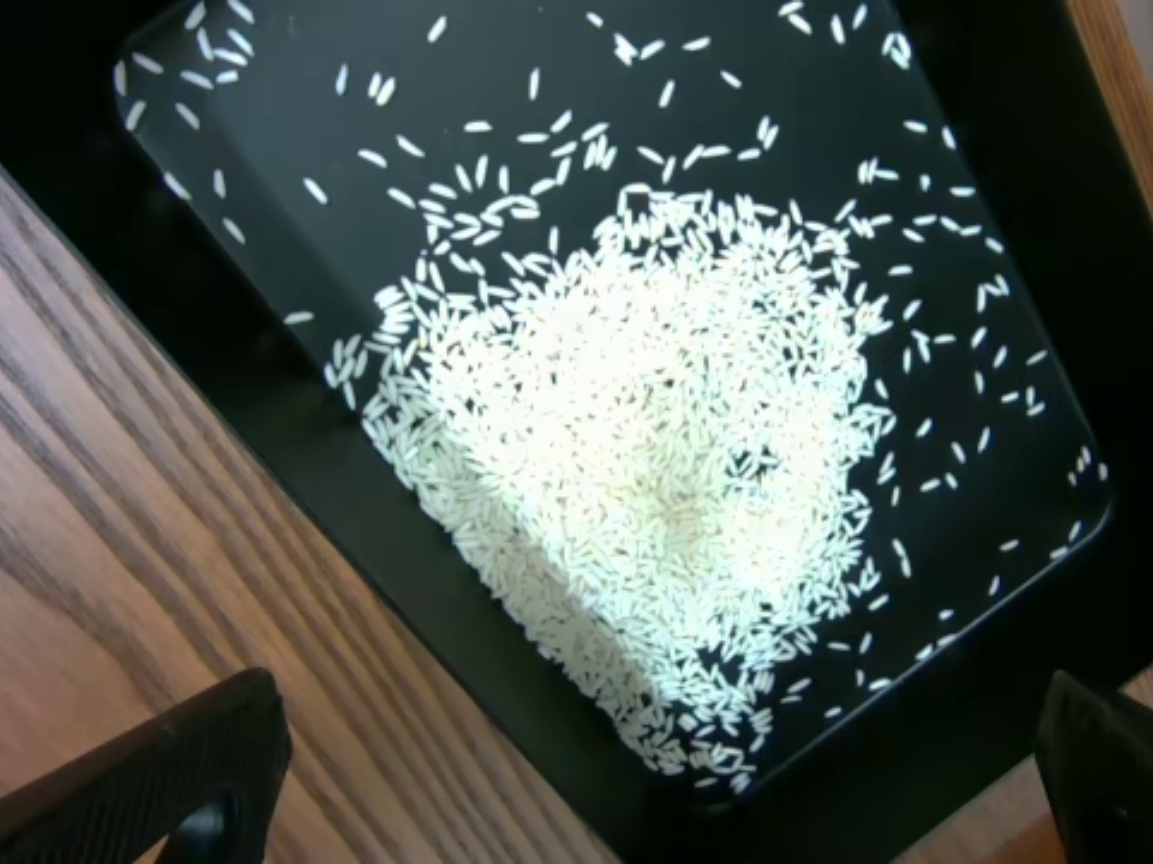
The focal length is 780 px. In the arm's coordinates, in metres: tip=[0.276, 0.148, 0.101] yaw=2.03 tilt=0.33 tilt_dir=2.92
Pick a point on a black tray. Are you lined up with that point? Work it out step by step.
Black tray: at (1091, 620)
Spot straight below the gripper: (574, 483)
Offset right in the image ≈ 0.147 m
Offset up in the image ≈ -0.044 m
Image right, in the arm's axes = (cos(yaw), sin(yaw)) = (cos(2.03), sin(2.03)) = (-0.443, 0.896)
Image up, in the arm's axes = (-sin(yaw), cos(yaw)) = (-0.896, -0.443)
Move = offset right × image right + offset up × image up = 0.147 × (-0.443, 0.896) + (-0.044) × (-0.896, -0.443) = (-0.026, 0.151) m
Goal = tip + move = (0.276, 0.148) + (-0.026, 0.151) = (0.250, 0.299) m
Length of the move = √((-0.026)² + 0.151²) = 0.153 m
Lined up (within 0.02 m)? 0.153 ≥ 0.02, so no
